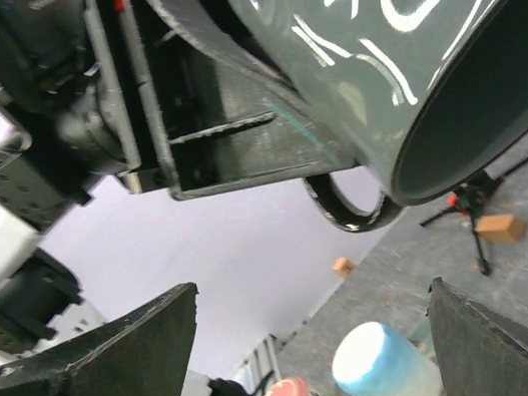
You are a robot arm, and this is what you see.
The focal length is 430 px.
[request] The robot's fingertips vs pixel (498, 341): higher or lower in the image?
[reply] In the image, the robot's fingertips appear higher than pixel (498, 341).
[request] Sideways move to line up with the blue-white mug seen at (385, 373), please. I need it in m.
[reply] About 0.069 m right, I think.
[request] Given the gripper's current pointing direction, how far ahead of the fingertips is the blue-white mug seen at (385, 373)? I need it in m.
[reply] 0.087 m or so.
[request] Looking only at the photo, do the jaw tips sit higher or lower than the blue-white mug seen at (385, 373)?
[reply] The jaw tips are higher in the photo.
